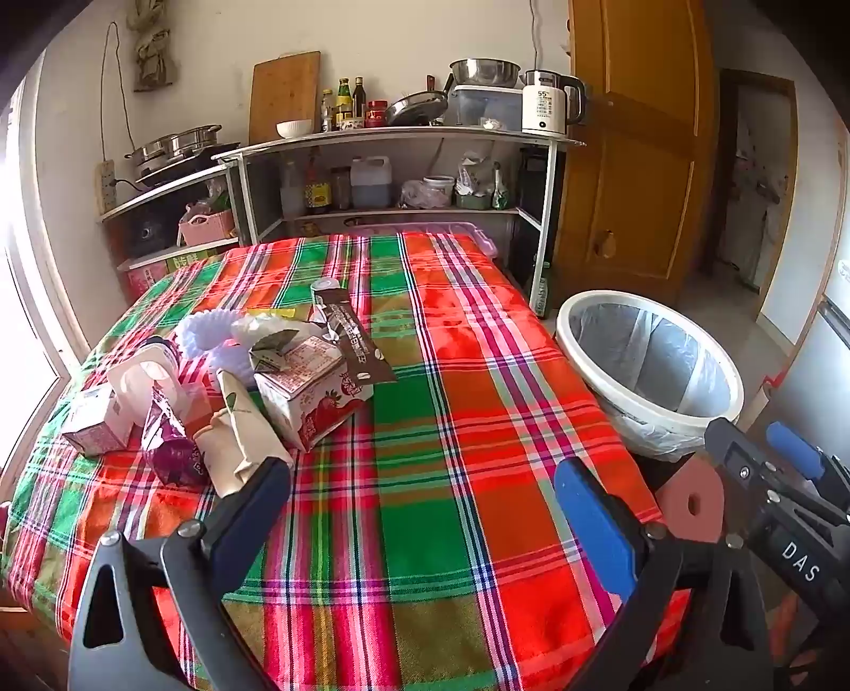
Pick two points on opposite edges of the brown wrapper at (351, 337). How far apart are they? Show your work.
Real size ≈ 2.0 cm
Opposite edges: (337, 346), (365, 330)
Size in pixels = sqrt((365 - 337)^2 + (346 - 330)^2) = 32 px
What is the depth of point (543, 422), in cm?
21.5
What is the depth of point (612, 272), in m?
1.21
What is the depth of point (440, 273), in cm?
40.1
